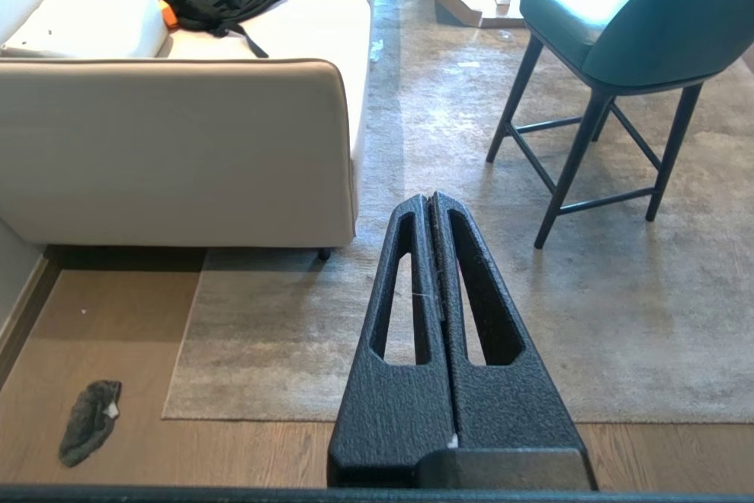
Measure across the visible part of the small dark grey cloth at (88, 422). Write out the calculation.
Actual span ≈ 10.6 cm
Opposite edges: (70, 416), (112, 430)
Span in pixels = √((112 - 70)² + (430 - 416)²) = 44 px
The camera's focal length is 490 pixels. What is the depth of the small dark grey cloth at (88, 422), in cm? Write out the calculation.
Depth = focal length · actual span / span in pixels = 490 · 10.6 / 44 = 118.0 cm
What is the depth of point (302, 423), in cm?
111.8
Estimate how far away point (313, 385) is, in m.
1.163
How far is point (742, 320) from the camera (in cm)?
128.6
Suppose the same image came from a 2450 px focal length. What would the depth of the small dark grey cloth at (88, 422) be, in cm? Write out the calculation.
Depth = focal length · actual span / span in pixels = 2450 · 10.6 / 44 = 590.2 cm
